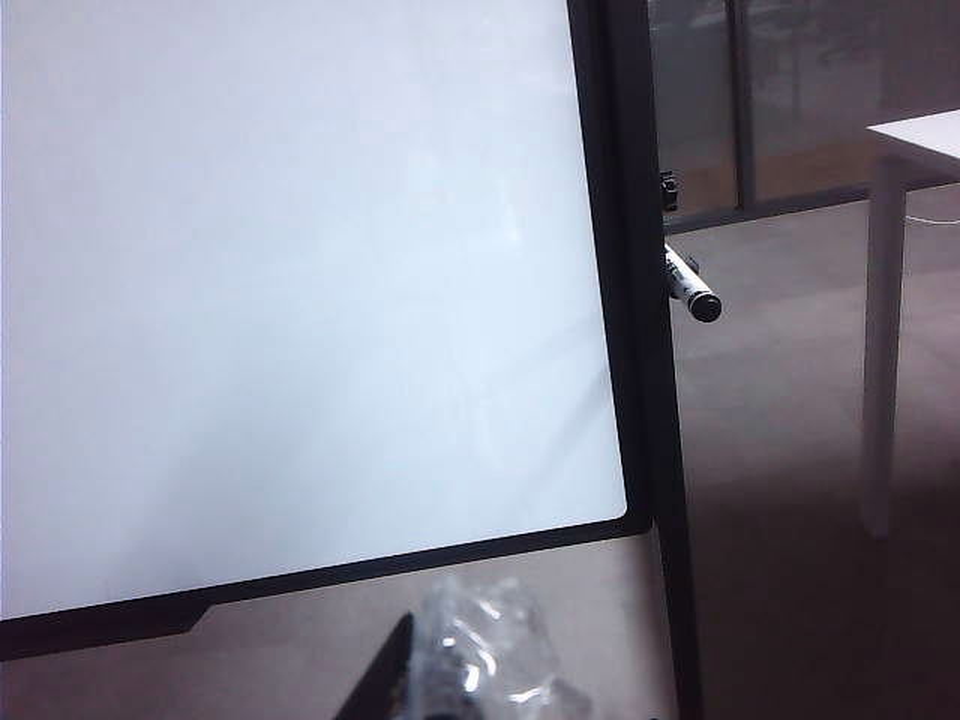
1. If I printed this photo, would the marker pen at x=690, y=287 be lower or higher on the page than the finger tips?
Higher
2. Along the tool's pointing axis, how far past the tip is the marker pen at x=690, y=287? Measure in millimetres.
300 millimetres
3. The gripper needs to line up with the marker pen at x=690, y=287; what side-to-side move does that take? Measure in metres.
Right 0.120 metres
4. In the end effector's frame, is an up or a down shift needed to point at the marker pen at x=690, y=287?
Down
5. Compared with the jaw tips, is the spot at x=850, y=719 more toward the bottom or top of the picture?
Bottom
